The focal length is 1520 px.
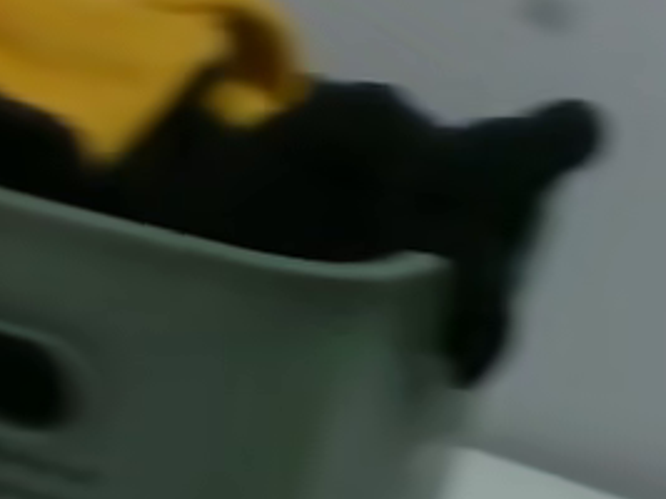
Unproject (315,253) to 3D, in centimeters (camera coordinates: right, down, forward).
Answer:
(-0.5, 0.1, 45.3)

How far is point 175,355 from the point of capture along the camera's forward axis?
0.405 meters

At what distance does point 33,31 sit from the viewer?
1.529 feet

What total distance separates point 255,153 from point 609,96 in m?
0.458

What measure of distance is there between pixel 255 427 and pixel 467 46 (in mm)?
519

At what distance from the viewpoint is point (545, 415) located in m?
0.921

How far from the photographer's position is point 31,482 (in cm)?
42.3

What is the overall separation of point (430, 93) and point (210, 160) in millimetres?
456

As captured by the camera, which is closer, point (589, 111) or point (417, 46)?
point (589, 111)

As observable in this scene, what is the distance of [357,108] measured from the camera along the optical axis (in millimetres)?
469

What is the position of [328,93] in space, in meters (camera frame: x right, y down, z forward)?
(-0.002, -0.048, 0.478)

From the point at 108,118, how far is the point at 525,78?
1.546 feet

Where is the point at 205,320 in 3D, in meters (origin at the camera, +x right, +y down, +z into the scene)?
(-0.034, 0.019, 0.400)

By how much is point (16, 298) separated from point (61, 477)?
0.173ft

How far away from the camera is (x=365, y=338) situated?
1.389ft

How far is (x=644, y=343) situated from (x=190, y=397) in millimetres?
540

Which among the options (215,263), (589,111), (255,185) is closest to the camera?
(215,263)

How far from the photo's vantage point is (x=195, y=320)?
400mm

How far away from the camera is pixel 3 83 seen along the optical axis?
448 millimetres

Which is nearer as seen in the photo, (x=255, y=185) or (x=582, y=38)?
(x=255, y=185)

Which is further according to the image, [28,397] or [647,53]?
[647,53]

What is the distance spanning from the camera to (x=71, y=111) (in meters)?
0.450

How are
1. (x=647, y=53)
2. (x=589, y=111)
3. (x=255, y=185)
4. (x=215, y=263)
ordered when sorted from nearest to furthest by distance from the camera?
1. (x=215, y=263)
2. (x=255, y=185)
3. (x=589, y=111)
4. (x=647, y=53)
